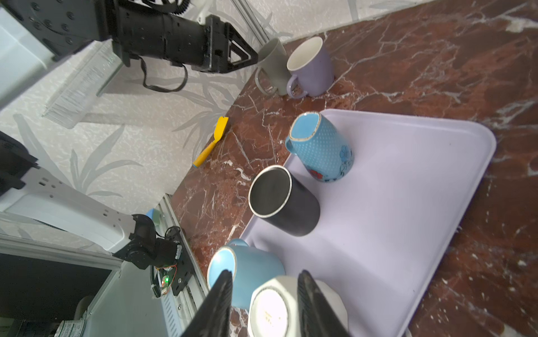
- A gripper starting at the camera moves straight at a fixed speed. Which of the lavender mug at pixel (309,65) or the black mug at pixel (282,202) takes more time to reach?
a) the black mug
b) the lavender mug
- b
- Which of the black mug at pixel (282,202) or the lavender mug at pixel (309,65) leaves more empty space between itself and the top of the image?
a) the black mug
b) the lavender mug
- a
- On which side of the lavender mug at pixel (309,65), right or left as the camera sees it, should a brace go so it doesn't tip when the gripper pulls it sideways?
a) right
b) left
- b
